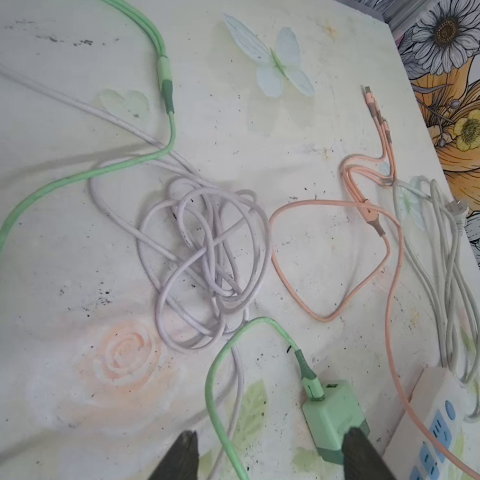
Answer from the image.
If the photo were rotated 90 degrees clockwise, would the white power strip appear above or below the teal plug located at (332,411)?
below
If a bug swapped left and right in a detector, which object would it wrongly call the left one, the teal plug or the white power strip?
the white power strip
